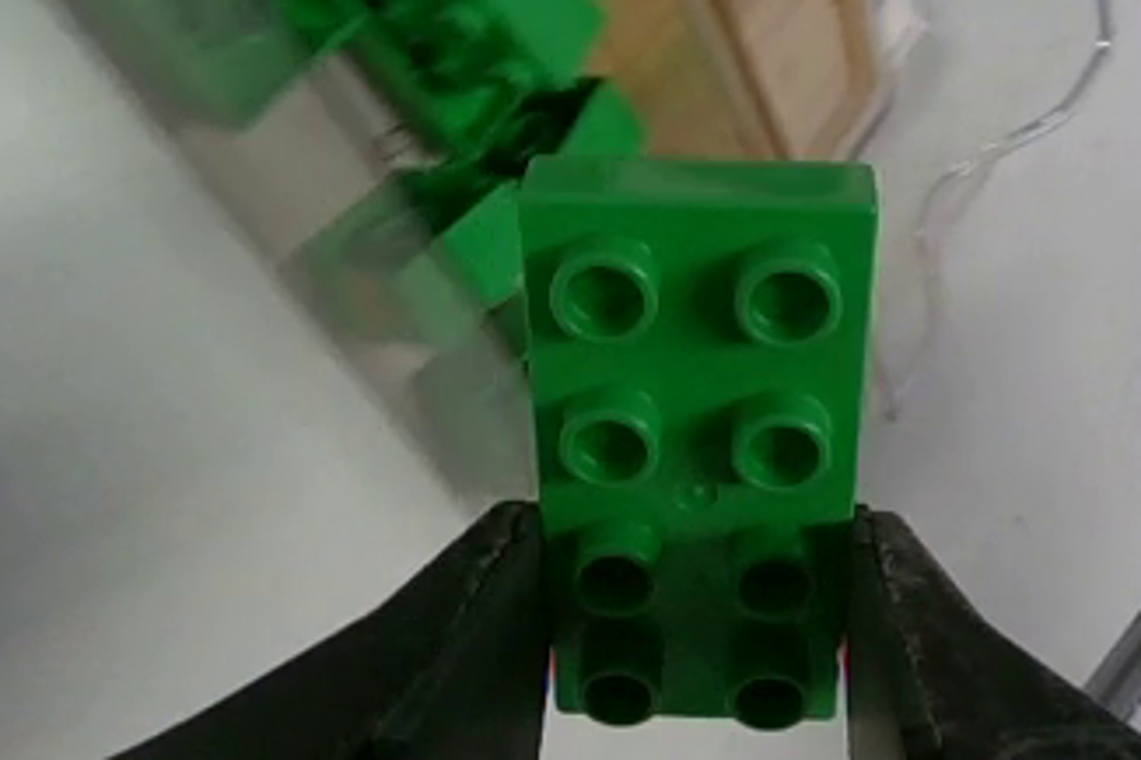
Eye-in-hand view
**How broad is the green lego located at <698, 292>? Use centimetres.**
Approximately 3.1 centimetres.

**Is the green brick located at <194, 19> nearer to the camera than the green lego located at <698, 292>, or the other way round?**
The green lego.

